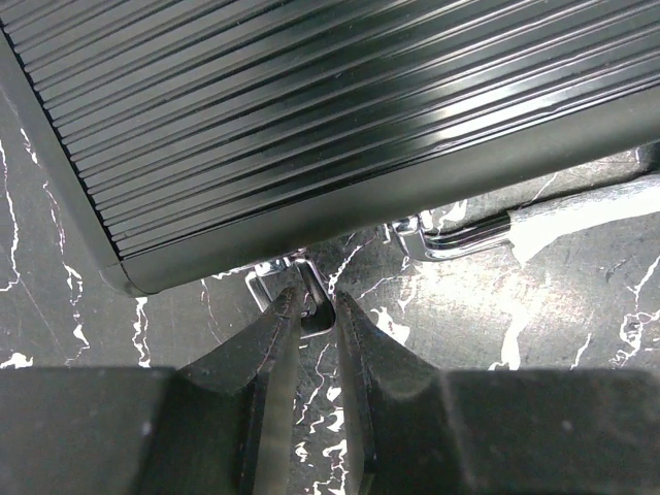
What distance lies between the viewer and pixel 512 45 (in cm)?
9.2

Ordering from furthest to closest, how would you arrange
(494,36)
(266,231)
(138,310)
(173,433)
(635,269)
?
1. (138,310)
2. (635,269)
3. (266,231)
4. (494,36)
5. (173,433)

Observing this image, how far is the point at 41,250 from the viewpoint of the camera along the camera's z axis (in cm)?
20.1

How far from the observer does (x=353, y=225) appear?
0.112m

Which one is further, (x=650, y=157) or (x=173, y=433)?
(x=650, y=157)

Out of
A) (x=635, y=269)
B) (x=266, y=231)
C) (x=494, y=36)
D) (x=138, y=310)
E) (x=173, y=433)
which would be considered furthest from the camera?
(x=138, y=310)

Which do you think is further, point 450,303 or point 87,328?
point 87,328

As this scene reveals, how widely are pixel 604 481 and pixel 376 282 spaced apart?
0.154 meters

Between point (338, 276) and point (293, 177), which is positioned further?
point (338, 276)

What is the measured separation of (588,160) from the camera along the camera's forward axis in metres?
0.102

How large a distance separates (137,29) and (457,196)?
0.302 feet

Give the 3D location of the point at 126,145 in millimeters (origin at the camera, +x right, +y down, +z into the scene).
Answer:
(-53, -29, 109)

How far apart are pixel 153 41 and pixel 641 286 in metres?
0.201

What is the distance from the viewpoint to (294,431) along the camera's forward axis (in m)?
0.216

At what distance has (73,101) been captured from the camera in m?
0.108

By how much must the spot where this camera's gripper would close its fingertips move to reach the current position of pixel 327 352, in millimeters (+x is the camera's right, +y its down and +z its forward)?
(4, 31, 48)

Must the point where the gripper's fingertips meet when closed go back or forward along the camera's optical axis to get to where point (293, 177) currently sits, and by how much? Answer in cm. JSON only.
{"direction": "back", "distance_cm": 4.2}

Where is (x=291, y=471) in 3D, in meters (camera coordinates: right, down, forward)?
(-0.017, 0.124, 0.225)

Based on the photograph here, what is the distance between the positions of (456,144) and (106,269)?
0.107 meters

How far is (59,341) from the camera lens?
0.218 metres

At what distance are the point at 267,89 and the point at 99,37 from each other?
46 millimetres

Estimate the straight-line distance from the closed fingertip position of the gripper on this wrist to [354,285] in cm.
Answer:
3.9

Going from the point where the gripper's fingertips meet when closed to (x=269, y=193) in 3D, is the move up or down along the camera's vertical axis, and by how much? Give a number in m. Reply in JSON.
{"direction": "up", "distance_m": 0.034}

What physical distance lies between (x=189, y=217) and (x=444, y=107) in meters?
0.073

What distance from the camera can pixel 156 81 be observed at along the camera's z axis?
0.341ft

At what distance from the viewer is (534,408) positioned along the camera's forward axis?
32 mm

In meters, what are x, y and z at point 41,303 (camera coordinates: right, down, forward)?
(-0.148, 0.028, 0.211)
